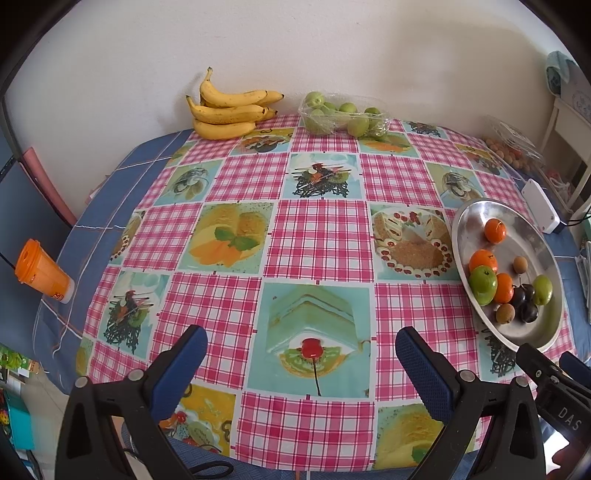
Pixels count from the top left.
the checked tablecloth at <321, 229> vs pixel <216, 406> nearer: Pixel <216, 406>
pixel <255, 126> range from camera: 44.0 centimeters
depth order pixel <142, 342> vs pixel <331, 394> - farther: Pixel <142, 342>
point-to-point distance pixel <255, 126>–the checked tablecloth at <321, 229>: 32.9 centimeters
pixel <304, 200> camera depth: 31.6 centimeters
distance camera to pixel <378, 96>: 42.4 centimeters
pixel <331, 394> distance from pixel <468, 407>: 15.8 centimeters
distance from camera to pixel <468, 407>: 4.5 centimeters
